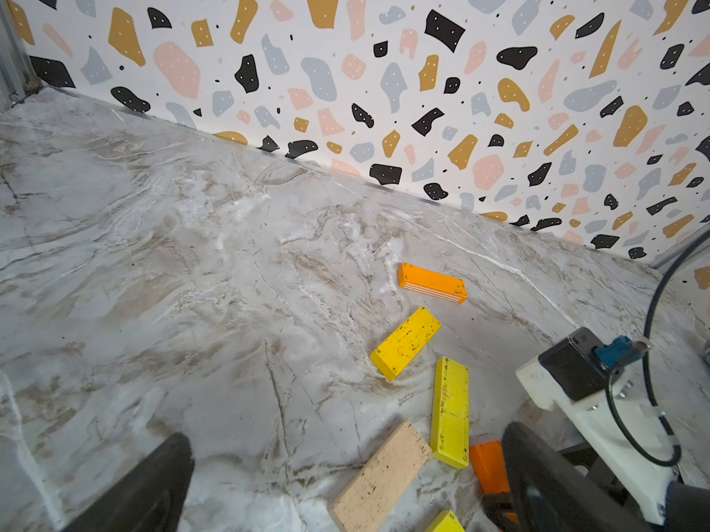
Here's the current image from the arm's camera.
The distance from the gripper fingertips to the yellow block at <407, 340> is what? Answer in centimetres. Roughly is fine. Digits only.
22

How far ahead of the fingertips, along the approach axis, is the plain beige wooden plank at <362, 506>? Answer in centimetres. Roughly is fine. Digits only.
5

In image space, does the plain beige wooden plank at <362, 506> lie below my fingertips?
yes

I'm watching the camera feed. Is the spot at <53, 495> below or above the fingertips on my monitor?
below

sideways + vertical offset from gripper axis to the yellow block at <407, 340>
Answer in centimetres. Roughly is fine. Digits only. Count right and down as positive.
[7, 10]

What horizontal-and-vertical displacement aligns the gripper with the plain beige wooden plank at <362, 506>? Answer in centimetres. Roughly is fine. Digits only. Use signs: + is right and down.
[2, 14]

